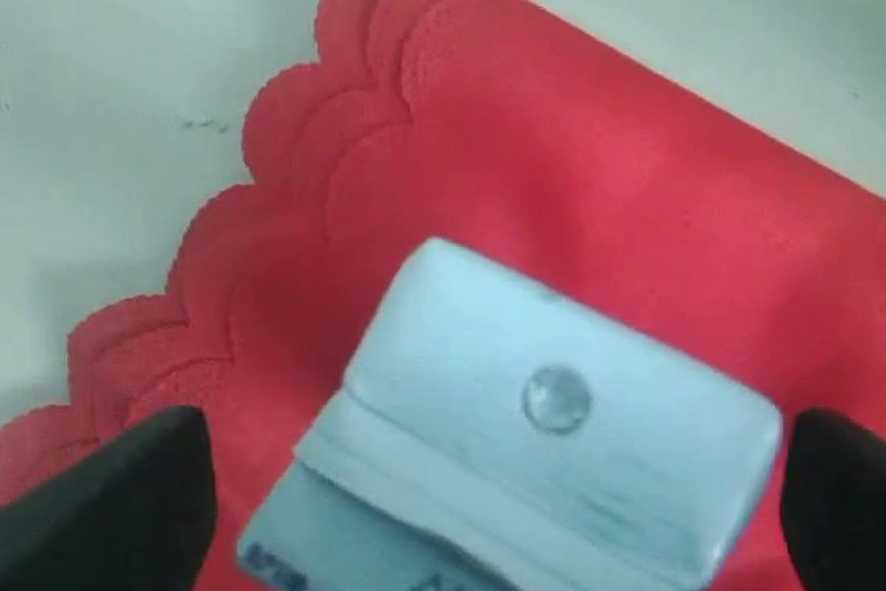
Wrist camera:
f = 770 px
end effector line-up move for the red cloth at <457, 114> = Left by 0.8 cm, then up by 3.7 cm
